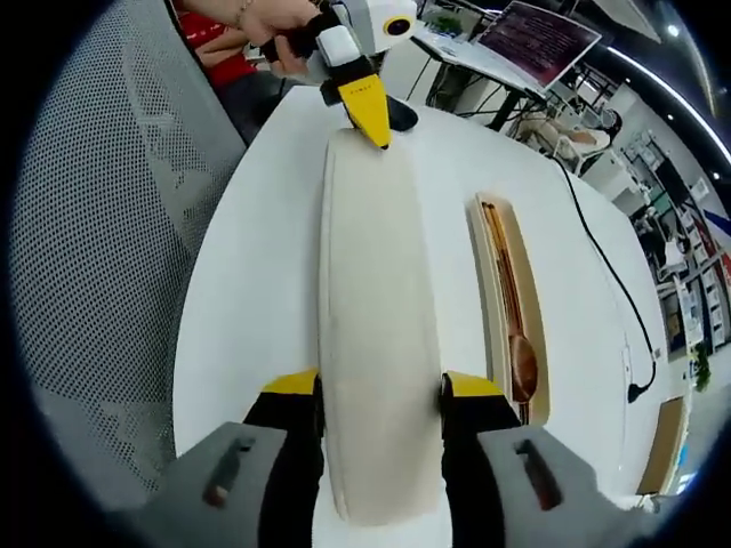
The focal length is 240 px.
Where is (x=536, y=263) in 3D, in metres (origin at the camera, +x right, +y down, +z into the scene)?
(0.186, -0.005, 0.241)

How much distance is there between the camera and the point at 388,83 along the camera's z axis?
1534 mm

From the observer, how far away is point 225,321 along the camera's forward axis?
143mm

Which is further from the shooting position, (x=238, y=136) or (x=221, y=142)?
(x=238, y=136)

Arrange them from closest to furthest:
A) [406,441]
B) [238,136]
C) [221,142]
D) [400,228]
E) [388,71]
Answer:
[406,441], [400,228], [221,142], [238,136], [388,71]

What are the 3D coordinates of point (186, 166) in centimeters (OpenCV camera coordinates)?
(-17.0, -9.0, 15.0)

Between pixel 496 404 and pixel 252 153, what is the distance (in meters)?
0.29

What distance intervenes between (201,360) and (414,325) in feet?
0.47

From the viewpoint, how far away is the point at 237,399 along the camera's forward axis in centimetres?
12.2

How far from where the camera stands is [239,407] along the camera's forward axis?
0.12 metres

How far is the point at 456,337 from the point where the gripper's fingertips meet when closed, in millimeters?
71

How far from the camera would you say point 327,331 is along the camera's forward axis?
10.1 cm

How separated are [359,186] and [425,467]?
147 millimetres

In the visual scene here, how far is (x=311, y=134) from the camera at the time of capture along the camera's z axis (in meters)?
0.25

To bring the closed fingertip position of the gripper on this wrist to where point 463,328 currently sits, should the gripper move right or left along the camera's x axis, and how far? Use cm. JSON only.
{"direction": "right", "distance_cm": 5.7}

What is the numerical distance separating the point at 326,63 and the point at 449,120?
0.31m

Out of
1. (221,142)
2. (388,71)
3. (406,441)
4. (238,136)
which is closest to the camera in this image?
(406,441)

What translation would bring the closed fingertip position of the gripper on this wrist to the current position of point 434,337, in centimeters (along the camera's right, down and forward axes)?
(1.5, -2.2, -1.9)

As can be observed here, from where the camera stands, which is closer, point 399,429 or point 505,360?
point 399,429

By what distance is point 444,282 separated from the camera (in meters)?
0.20

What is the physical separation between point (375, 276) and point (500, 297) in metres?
0.12

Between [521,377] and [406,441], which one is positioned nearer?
[406,441]

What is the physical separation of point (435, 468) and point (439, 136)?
37.5cm

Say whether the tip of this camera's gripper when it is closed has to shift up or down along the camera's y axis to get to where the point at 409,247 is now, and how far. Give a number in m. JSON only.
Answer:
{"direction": "up", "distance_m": 0.065}

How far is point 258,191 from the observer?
0.649 ft

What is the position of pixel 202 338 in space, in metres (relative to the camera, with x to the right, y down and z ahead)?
(-0.124, 0.051, 0.132)

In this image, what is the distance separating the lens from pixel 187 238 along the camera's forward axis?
0.545 ft
